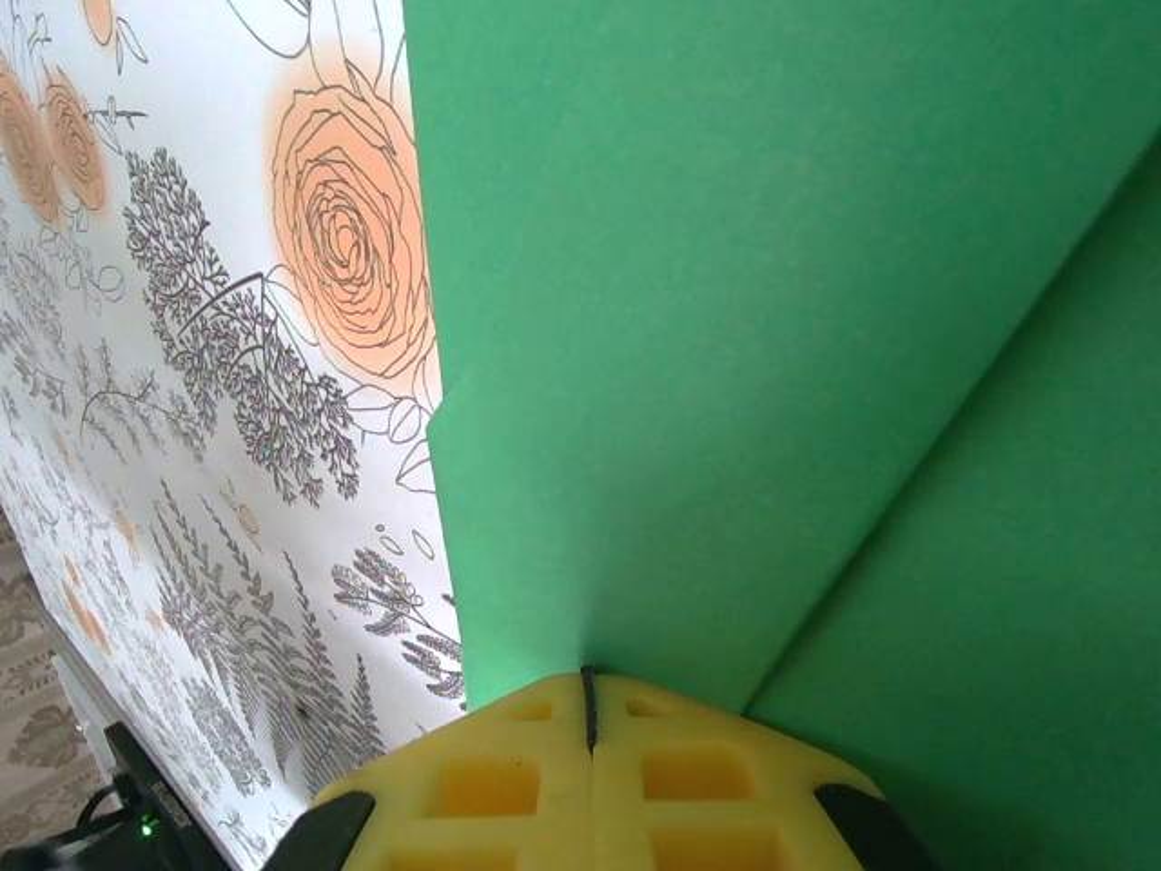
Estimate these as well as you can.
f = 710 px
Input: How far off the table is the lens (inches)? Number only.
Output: 2.1
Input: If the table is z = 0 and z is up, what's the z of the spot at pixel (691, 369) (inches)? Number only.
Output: 0.0
